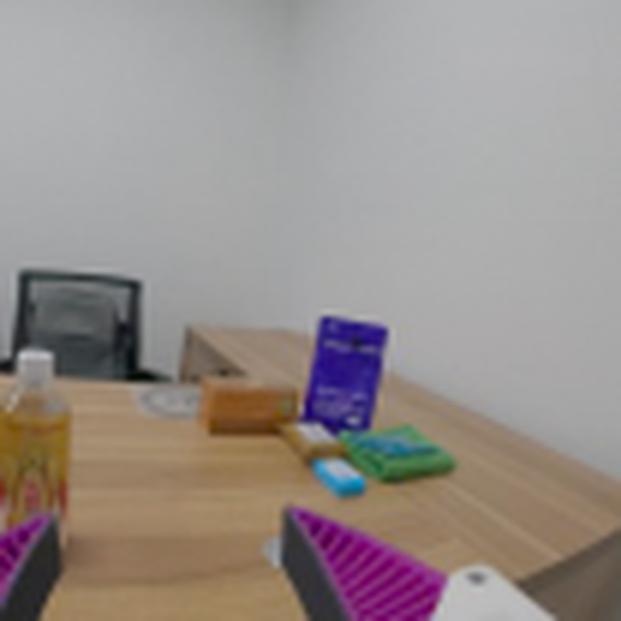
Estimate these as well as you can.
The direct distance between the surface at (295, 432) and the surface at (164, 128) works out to 5.1 feet.
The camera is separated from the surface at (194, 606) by 1.2 feet.
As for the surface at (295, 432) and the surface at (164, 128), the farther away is the surface at (164, 128).
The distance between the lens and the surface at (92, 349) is 4.9 feet.
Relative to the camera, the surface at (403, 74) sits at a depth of 4.9 feet.
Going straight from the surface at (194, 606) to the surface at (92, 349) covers 4.2 feet.
